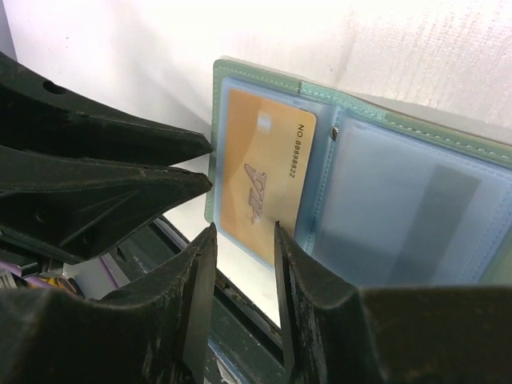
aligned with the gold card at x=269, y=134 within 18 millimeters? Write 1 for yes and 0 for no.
0

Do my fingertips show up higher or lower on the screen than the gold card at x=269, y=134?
Lower.

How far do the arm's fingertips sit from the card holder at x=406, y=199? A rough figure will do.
About 72 millimeters.

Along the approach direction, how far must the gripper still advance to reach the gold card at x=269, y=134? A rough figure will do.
About 35 millimeters.

